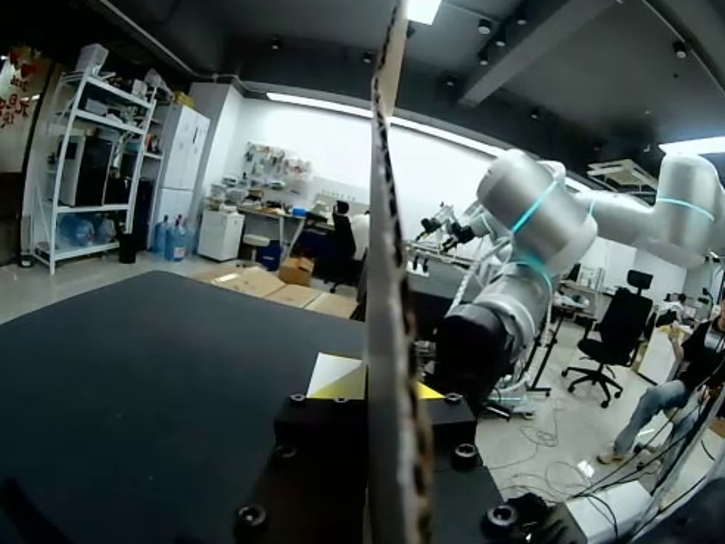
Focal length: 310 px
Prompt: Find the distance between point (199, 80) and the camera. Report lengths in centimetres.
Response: It's about 393.7 centimetres away.

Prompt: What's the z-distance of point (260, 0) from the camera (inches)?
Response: Roughly 100.7 inches from the viewpoint.

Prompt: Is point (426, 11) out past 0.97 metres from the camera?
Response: Yes.

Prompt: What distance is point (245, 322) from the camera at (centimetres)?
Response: About 56.8 centimetres.

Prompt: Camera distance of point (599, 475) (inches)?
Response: It's 42.2 inches away.

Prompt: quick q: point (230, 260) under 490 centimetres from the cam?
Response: Yes.

